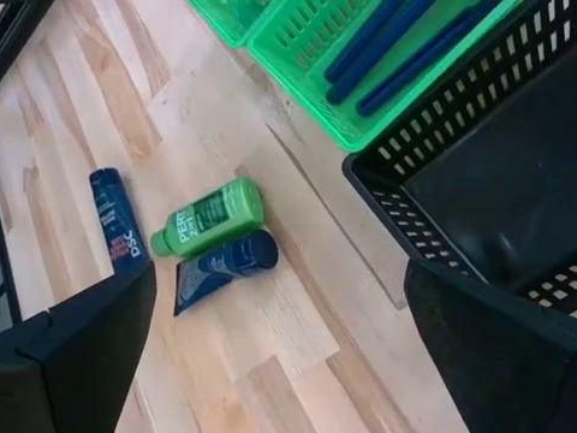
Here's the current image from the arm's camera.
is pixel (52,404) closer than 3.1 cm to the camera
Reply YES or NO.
NO.
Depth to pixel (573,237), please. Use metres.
0.206
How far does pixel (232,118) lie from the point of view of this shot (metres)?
0.322
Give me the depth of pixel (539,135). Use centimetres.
21.9
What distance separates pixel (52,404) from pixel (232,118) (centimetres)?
28.7
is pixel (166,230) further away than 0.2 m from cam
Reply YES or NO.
YES.
